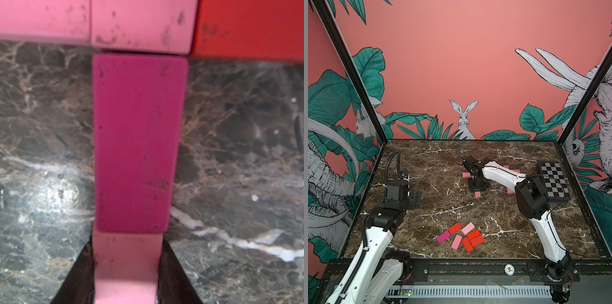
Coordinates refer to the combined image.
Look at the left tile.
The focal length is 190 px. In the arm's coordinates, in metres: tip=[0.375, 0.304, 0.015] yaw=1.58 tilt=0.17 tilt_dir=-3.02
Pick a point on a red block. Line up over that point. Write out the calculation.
Red block: pixel (293, 13)
Where the gripper would land: (125, 248)
Offset right in the image: about 0.045 m
Offset up in the image: about 0.093 m
Image right, in the arm's axes = (cos(yaw), sin(yaw)) = (cos(1.58), sin(1.58)) = (-0.009, 1.000)
Image up, in the arm's axes = (-sin(yaw), cos(yaw)) = (-1.000, -0.009)
Move = offset right * image right + offset up * image up = 0.045 * (-0.009, 1.000) + 0.093 * (-1.000, -0.009) = (-0.093, 0.044) m
New position = tip + move = (0.375, 0.304) + (-0.093, 0.044) = (0.282, 0.348) m
Length of the move = sqrt((-0.093)^2 + 0.044^2) = 0.103 m
Lined up before the move (within 0.02 m)? 0.103 >= 0.02, so no
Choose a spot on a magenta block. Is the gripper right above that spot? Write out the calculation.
Magenta block: pixel (136, 143)
Where the gripper would land: (125, 248)
Offset right in the image: about 0.004 m
Offset up in the image: about 0.057 m
Image right, in the arm's axes = (cos(yaw), sin(yaw)) = (cos(1.58), sin(1.58)) = (-0.009, 1.000)
Image up, in the arm's axes = (-sin(yaw), cos(yaw)) = (-1.000, -0.009)
Move = offset right * image right + offset up * image up = 0.004 * (-0.009, 1.000) + 0.057 * (-1.000, -0.009) = (-0.057, 0.003) m
New position = tip + move = (0.375, 0.304) + (-0.057, 0.003) = (0.318, 0.307) m
Length of the move = sqrt((-0.057)^2 + 0.003^2) = 0.057 m
Lined up (within 0.02 m)? 0.057 >= 0.02, so no
